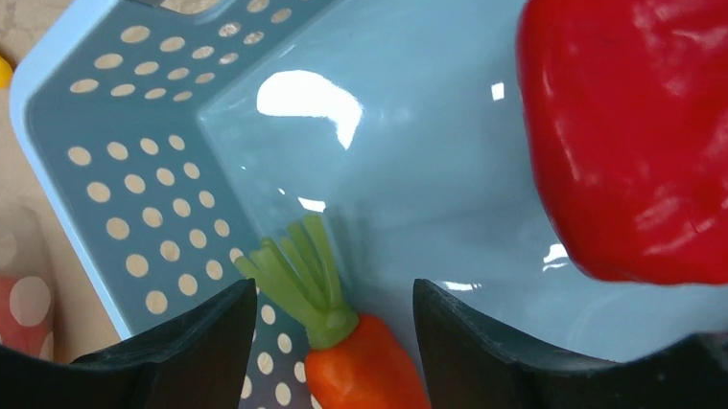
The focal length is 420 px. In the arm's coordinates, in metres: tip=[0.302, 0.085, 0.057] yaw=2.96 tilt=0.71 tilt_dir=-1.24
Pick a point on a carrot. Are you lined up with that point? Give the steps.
Carrot: pixel (360, 370)
Where the gripper would land if it went straight down: (370, 252)
Offset right in the image ≈ 0.006 m, ignoring height (the point only appears left of the landing spot because of the viewpoint)
Offset up in the image ≈ -0.039 m
Image right, in the arm's axes = (cos(yaw), sin(yaw)) = (cos(2.96), sin(2.96)) = (-0.984, 0.181)
Image up, in the arm's axes = (-sin(yaw), cos(yaw)) = (-0.181, -0.984)
Move = offset right × image right + offset up × image up = 0.006 × (-0.984, 0.181) + (-0.039) × (-0.181, -0.984) = (0.001, 0.039) m
New position = tip + move = (0.302, 0.085) + (0.001, 0.039) = (0.303, 0.124) m
Distance to move = √(0.001² + 0.039²) = 0.039 m
Lined up (within 0.02 m)? 0.039 ≥ 0.02, so no
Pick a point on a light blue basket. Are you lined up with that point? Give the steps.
Light blue basket: pixel (340, 114)
Where the gripper would land if it went straight down: (370, 252)
Offset right in the image ≈ -0.013 m
Offset up in the image ≈ 0.062 m
Image right, in the arm's axes = (cos(yaw), sin(yaw)) = (cos(2.96), sin(2.96)) = (-0.984, 0.181)
Image up, in the arm's axes = (-sin(yaw), cos(yaw)) = (-0.181, -0.984)
Move = offset right × image right + offset up × image up = -0.013 × (-0.984, 0.181) + 0.062 × (-0.181, -0.984) = (0.002, -0.063) m
New position = tip + move = (0.302, 0.085) + (0.002, -0.063) = (0.304, 0.022) m
Distance to move = √(0.002² + (-0.063)²) = 0.063 m
Lined up (within 0.02 m)? 0.063 ≥ 0.02, so no
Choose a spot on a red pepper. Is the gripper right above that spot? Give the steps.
Red pepper: pixel (628, 30)
Where the gripper would land if it went straight down: (370, 252)
Offset right in the image ≈ 0.080 m
Offset up in the image ≈ 0.078 m
Image right, in the arm's axes = (cos(yaw), sin(yaw)) = (cos(2.96), sin(2.96)) = (-0.984, 0.181)
Image up, in the arm's axes = (-sin(yaw), cos(yaw)) = (-0.181, -0.984)
Move = offset right × image right + offset up × image up = 0.080 × (-0.984, 0.181) + 0.078 × (-0.181, -0.984) = (-0.093, -0.062) m
New position = tip + move = (0.302, 0.085) + (-0.093, -0.062) = (0.209, 0.023) m
Distance to move = √((-0.093)² + (-0.062)²) = 0.112 m
Lined up (within 0.02 m)? 0.112 ≥ 0.02, so no
